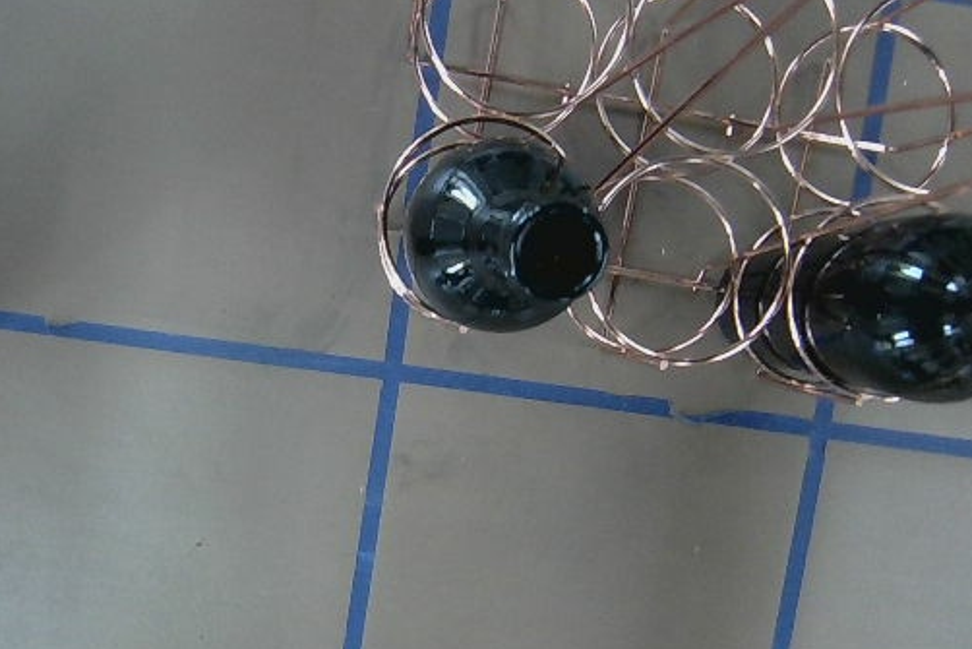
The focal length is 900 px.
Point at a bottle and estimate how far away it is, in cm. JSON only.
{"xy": [506, 239], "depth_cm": 23.8}
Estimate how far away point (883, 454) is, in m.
0.495
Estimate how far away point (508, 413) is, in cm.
49.3
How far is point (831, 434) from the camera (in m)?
0.494
